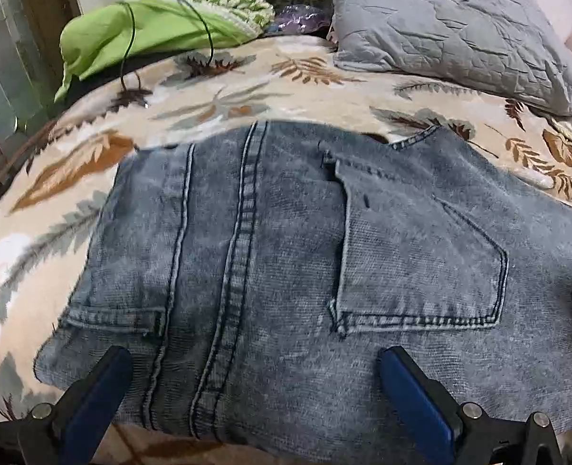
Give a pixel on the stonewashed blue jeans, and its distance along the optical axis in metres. <280, 270>, 0.128 meters
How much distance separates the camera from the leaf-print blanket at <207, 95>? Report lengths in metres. 0.374 meters.
